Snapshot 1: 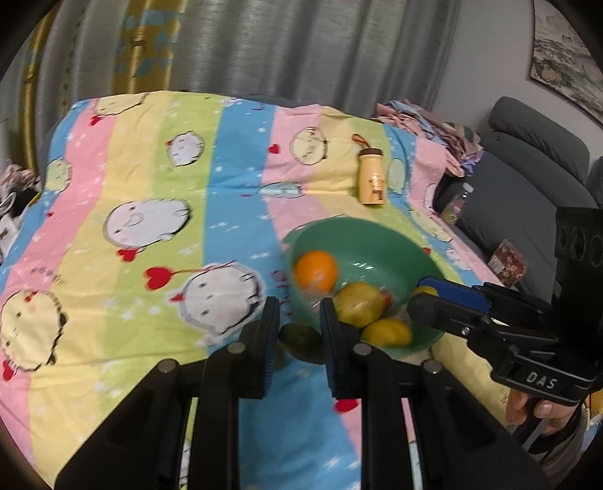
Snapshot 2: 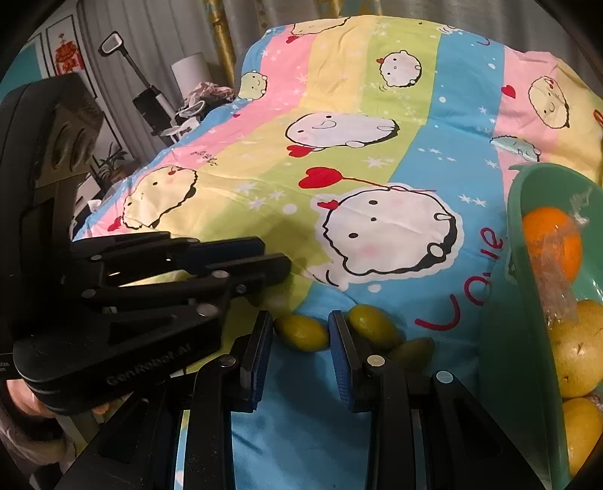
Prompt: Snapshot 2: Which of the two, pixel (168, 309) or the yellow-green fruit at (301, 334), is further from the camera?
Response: Probably the yellow-green fruit at (301, 334).

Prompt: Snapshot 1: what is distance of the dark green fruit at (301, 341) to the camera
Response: It's about 11.2 cm away.

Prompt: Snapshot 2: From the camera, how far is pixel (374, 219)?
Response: Looks like 17.1 cm.

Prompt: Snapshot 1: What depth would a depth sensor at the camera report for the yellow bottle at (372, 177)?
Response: 51.8 cm.

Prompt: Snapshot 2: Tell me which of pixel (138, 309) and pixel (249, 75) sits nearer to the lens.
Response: Pixel (138, 309), I think.

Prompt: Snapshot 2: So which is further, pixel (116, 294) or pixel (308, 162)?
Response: The farther one is pixel (308, 162).

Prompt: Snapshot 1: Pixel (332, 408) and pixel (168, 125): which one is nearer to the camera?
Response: Pixel (332, 408) is in front.

